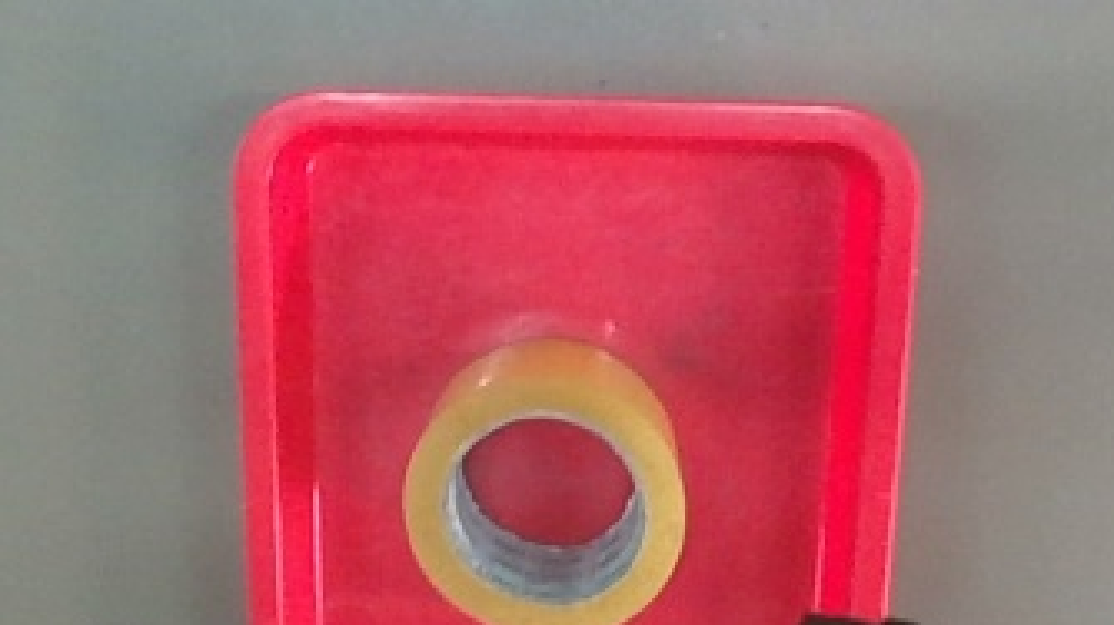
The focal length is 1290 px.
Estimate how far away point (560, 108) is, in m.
0.498
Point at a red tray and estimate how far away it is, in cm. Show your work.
Location: (729, 241)
Edge pixels: (246, 472), (891, 487)
Apparent size = sqrt((891 - 246)^2 + (487 - 472)^2) = 645 px
True size ≈ 26.2 cm
Depth = focal length * true size / apparent size = 1290 * 26.2 / 645 = 52.4 cm
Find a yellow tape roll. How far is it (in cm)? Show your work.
Location: (537, 590)
Edge pixels: (404, 490), (683, 490)
Apparent size = 683 - 404 = 279 px
True size ≈ 10.9 cm
Depth = focal length * true size / apparent size = 1290 * 10.9 / 279 = 50.4 cm
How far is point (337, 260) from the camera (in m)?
0.532
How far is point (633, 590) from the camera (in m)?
0.509
